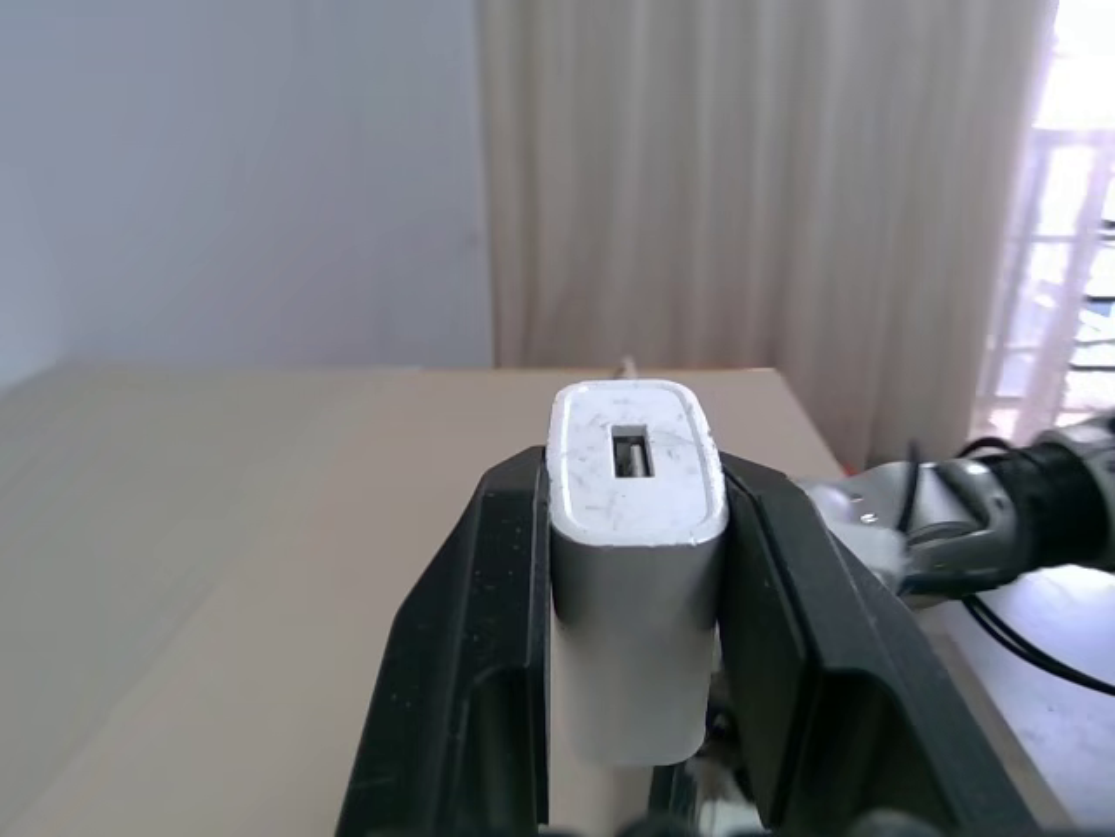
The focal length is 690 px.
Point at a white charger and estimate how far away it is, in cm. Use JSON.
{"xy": [635, 557], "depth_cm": 7.9}
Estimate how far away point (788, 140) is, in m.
1.360
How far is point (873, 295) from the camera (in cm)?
147.7
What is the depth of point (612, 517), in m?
0.082
